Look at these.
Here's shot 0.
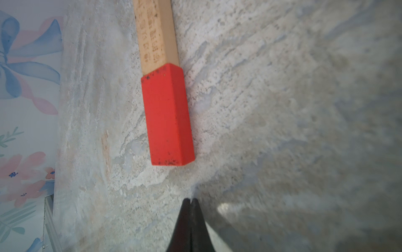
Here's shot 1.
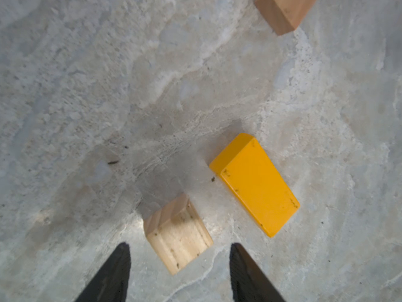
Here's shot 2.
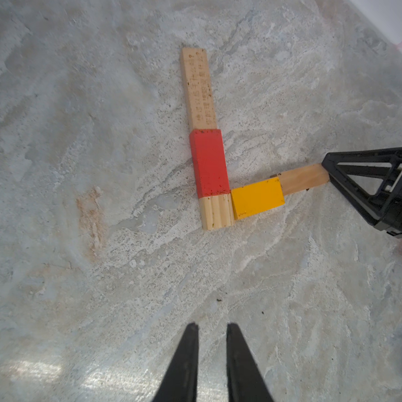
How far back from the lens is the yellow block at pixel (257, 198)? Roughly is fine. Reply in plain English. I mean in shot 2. Roughly 9in from the viewpoint.
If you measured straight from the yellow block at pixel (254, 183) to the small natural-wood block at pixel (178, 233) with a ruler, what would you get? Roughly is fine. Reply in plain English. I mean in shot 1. approx 2in
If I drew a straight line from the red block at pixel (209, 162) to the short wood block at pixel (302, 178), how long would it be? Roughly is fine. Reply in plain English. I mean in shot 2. Straight line: 5in.
